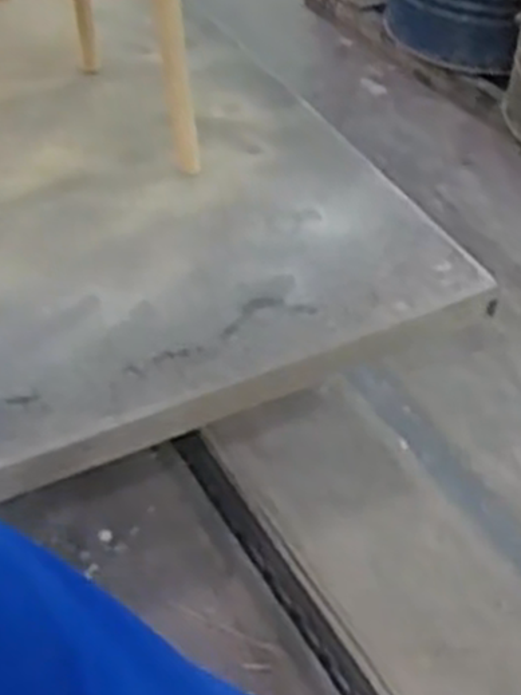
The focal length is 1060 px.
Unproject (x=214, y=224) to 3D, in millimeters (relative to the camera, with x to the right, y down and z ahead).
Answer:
(-78, -210, 1790)

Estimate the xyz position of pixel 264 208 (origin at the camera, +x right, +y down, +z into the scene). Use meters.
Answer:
(0.007, -0.243, 1.830)

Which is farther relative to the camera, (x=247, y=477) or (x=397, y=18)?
(x=397, y=18)

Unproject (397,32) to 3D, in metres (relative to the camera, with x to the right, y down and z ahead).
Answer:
(0.365, -0.841, 2.784)

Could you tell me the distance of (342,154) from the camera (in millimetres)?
2009

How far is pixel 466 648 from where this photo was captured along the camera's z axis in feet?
5.75

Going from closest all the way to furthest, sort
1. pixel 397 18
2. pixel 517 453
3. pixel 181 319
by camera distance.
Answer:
pixel 181 319
pixel 517 453
pixel 397 18

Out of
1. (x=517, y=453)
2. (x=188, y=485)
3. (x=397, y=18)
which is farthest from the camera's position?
(x=397, y=18)

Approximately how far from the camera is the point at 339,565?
184.2 cm

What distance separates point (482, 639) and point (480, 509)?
0.802 feet

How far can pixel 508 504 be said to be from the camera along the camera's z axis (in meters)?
1.94

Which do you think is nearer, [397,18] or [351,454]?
[351,454]

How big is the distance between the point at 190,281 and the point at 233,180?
0.28 m

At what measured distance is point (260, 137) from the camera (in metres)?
2.04

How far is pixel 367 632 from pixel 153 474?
44.2cm

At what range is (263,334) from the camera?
1.65m

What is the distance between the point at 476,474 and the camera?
1.96 meters

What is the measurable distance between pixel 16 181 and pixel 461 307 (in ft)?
2.59

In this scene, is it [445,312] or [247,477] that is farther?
[247,477]

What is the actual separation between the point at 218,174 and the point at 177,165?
8.3 cm

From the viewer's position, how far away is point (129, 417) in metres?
1.51

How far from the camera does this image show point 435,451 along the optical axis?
77.95 inches

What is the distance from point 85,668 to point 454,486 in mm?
1670
